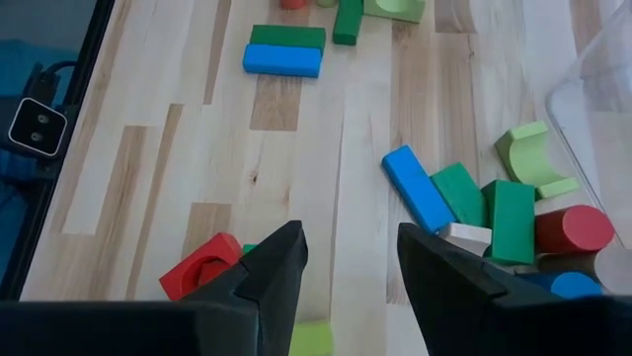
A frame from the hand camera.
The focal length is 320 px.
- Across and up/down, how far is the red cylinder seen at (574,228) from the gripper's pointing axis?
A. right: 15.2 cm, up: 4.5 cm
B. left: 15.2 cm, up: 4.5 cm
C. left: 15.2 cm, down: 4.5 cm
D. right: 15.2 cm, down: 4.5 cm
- D. right: 15.2 cm, down: 4.5 cm
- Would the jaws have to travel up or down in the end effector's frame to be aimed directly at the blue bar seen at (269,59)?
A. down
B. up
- B. up
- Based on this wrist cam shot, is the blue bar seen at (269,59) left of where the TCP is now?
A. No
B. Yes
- B. Yes
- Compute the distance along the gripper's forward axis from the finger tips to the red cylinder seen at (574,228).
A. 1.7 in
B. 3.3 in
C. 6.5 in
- B. 3.3 in
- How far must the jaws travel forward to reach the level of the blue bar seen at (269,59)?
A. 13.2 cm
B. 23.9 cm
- B. 23.9 cm
